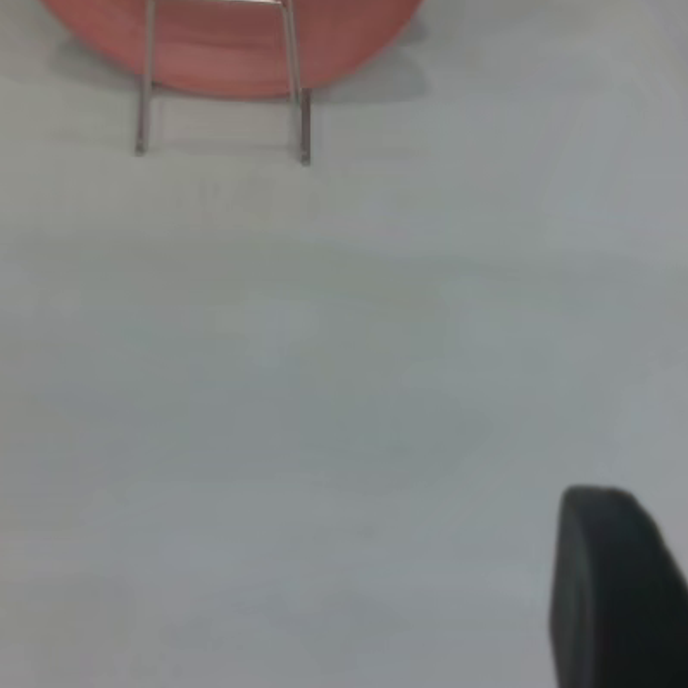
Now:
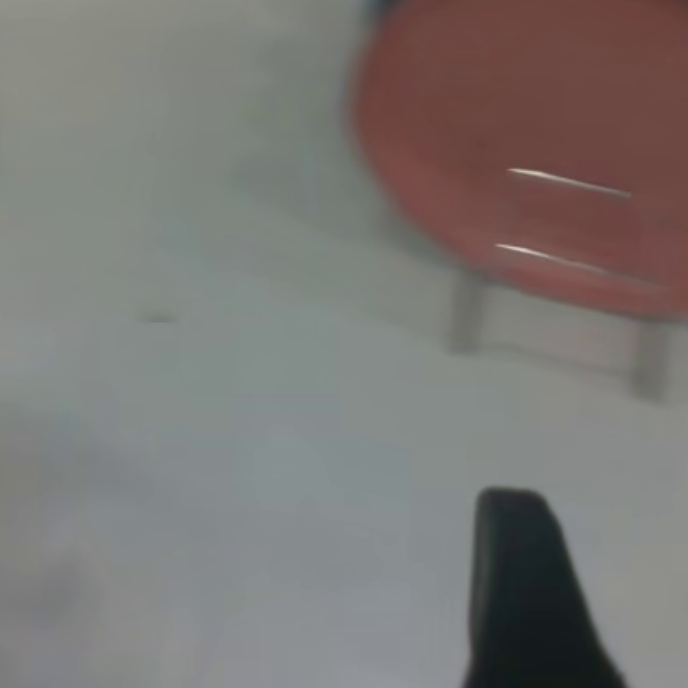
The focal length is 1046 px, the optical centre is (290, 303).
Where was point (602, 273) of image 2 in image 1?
[253, 64]
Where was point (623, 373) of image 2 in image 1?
[286, 147]
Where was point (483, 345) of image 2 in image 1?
[164, 144]
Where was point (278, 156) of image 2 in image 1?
out of view
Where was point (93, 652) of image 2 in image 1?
out of view
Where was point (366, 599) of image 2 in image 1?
[90, 360]
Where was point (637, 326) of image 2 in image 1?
[291, 111]
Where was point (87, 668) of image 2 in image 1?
out of view
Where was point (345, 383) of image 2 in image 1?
[41, 193]
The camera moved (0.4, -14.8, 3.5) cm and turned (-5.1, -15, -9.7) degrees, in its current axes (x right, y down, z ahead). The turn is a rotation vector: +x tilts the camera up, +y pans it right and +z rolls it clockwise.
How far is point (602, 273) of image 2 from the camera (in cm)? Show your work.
In image 1: (253, 64)
Lens distortion: small
With the camera's turn undone = (253, 64) rotated by (5.1, 15, 9.7) degrees = (585, -24)
Parallax in y = -24 − 273 = -297 px
Pixels from centre = -24 − 303 = -327 px
Depth = (focal length × move down − pixels from centre × move ahead) ÷ parallax = (1046 × (-14.8) − (-327) × 3.5) ÷ (-297) = (-15480.8 − (-1144.5)) ÷ (-297) = -14336.3 ÷ (-297) = 48.3 cm
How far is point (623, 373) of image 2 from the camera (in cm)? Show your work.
In image 1: (286, 147)
Lens distortion: small
With the camera's turn undone = (286, 147) rotated by (5.1, 15, 9.7) degrees = (604, 68)
Parallax in y = 68 − 373 = -305 px
Pixels from centre = 68 − 303 = -235 px
Depth = (focal length × move down − pixels from centre × move ahead) ÷ parallax = (1046 × (-14.8) − (-235) × 3.5) ÷ (-305) = (-15480.8 − (-822.5)) ÷ (-305) = -14658.3 ÷ (-305) = 48.1 cm
